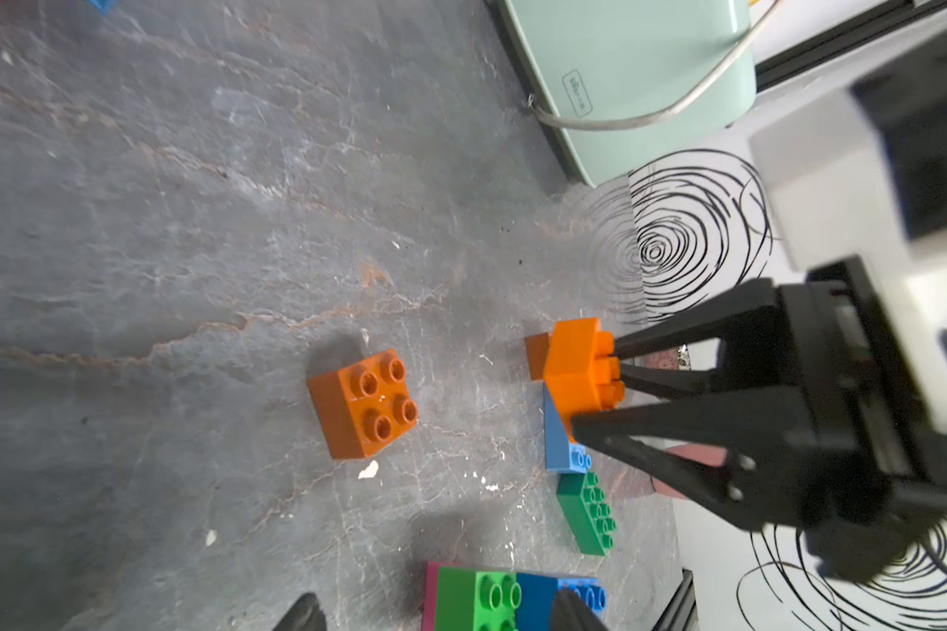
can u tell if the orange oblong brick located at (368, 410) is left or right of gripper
left
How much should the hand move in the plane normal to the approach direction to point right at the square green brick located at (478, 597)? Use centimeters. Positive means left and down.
[-1.7, 5.4]
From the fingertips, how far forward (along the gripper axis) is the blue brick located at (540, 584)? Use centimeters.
5.4
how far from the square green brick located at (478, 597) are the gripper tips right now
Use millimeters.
69
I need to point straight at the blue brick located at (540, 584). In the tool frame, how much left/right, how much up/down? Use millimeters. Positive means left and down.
[-44, 65]
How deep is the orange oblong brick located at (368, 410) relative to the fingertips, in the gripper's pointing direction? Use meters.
0.067
